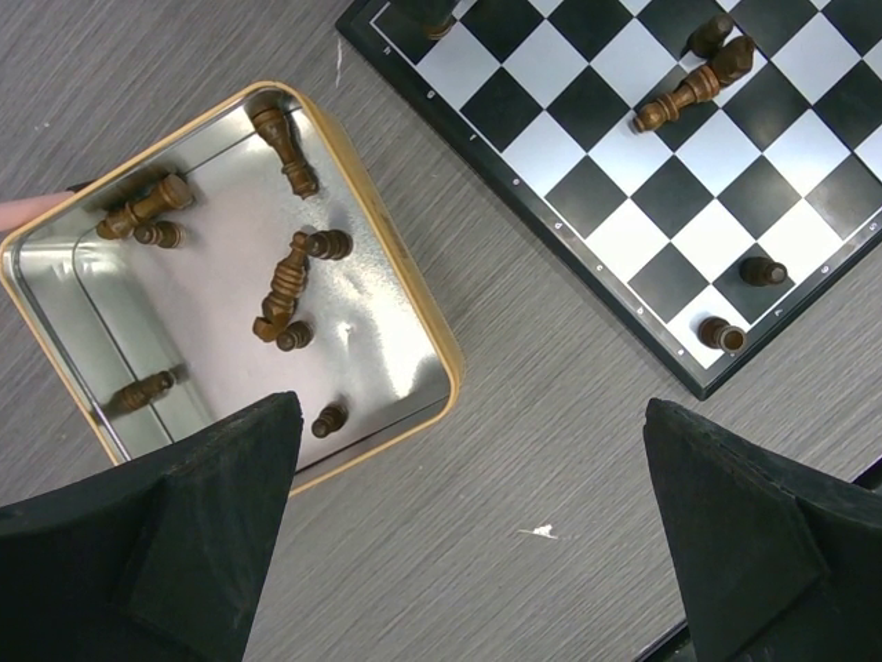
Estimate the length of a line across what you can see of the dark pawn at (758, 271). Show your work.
Physical size ~ 2.4 cm
Edges: (740, 271), (786, 271)
Apparent size = 786 - 740 = 46 px
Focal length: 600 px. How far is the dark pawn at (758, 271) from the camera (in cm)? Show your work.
Depth = focal length * physical size / apparent size = 600 * 2.4 / 46 = 31.3 cm
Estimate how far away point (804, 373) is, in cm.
33.6
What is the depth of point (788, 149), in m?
0.304
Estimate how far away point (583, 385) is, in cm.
34.5
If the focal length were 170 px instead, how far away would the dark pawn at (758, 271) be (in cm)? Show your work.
Depth = focal length * physical size / apparent size = 170 * 2.4 / 46 = 8.9 cm
